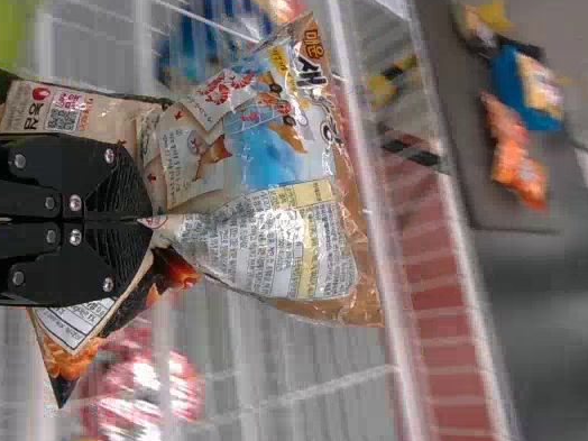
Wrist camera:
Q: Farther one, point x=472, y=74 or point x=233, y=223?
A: point x=472, y=74
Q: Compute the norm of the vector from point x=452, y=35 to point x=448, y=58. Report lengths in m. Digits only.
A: 0.13
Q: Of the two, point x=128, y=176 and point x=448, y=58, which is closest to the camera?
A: point x=128, y=176
